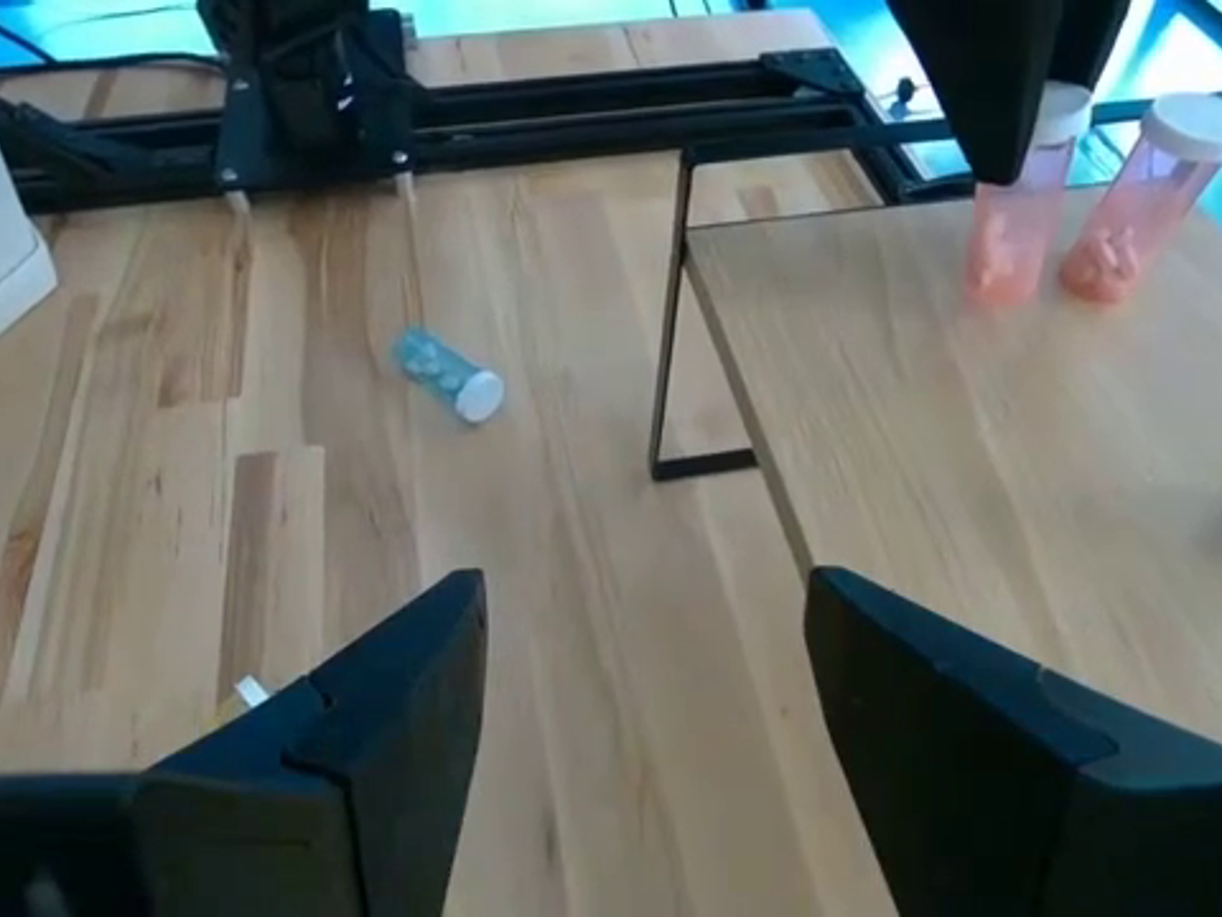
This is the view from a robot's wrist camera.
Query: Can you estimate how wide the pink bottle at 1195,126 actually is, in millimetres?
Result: 23 millimetres
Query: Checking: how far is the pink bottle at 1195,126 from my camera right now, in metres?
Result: 0.23 metres
